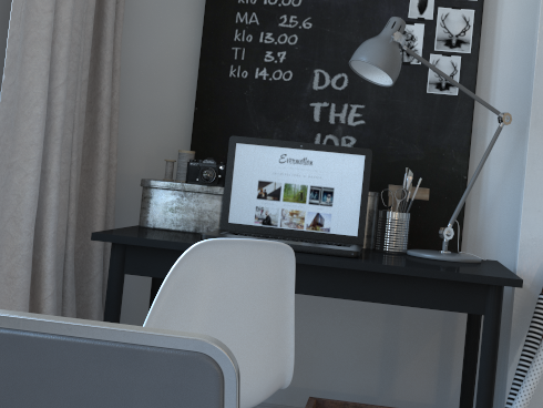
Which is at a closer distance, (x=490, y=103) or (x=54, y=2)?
(x=54, y=2)

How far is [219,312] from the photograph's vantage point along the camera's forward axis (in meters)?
2.15

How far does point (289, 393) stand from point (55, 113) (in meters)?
1.30

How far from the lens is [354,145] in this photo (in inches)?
131

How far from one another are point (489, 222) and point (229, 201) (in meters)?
0.91

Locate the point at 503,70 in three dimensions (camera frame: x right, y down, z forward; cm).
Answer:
(79, -45, 332)

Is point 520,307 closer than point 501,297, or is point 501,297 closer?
point 501,297

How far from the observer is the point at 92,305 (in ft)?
10.4

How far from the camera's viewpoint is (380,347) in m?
3.39

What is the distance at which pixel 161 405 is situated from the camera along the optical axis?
1.03 metres

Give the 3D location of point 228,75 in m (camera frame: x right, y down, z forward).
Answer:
(-0.15, -0.44, 3.37)

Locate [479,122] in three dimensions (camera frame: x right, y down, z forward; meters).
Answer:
(0.71, -0.28, 3.33)

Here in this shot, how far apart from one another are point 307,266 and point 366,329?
785mm

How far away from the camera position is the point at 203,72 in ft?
11.1

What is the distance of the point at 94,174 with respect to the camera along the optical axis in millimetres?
3161

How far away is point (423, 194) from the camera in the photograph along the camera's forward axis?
3.17 metres

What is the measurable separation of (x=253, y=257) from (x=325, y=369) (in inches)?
53.8

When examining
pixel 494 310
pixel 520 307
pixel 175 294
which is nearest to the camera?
pixel 175 294

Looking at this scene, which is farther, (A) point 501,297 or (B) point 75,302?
(B) point 75,302

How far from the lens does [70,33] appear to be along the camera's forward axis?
2.78 meters

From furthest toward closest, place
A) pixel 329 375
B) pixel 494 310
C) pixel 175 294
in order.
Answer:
pixel 329 375 > pixel 494 310 > pixel 175 294

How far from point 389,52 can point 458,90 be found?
1.74 ft

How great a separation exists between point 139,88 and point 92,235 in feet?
3.01
